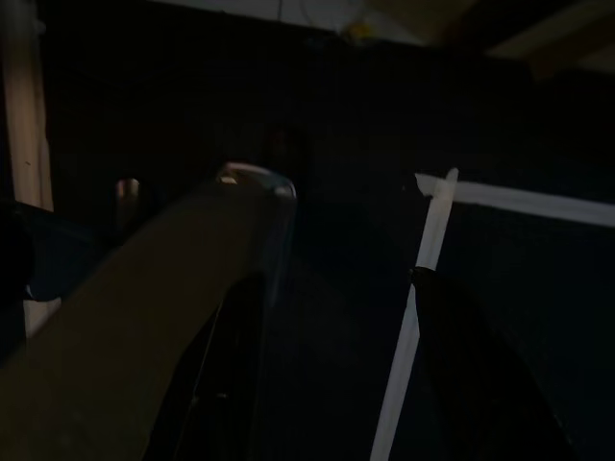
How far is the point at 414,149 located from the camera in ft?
1.957

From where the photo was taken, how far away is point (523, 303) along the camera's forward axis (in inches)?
25.49

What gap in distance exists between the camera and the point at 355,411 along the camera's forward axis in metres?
0.701

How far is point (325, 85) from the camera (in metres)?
0.579

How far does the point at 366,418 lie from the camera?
2.301ft

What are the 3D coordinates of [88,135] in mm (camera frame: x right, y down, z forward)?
(-341, -141, 608)

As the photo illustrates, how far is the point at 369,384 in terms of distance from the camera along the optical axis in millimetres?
689

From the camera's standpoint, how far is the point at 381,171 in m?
0.606

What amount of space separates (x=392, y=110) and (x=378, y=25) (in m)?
0.122

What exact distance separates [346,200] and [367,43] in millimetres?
232

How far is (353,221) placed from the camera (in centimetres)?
62.5

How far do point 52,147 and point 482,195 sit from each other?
0.683 metres

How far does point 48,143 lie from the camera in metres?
0.613

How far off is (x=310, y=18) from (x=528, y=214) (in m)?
0.450

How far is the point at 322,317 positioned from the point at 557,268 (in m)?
0.395

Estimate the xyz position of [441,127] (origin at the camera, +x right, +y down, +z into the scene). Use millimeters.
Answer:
(204, -150, 588)

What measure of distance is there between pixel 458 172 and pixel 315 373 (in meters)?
0.418

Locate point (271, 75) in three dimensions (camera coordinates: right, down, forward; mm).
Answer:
(-52, -224, 578)
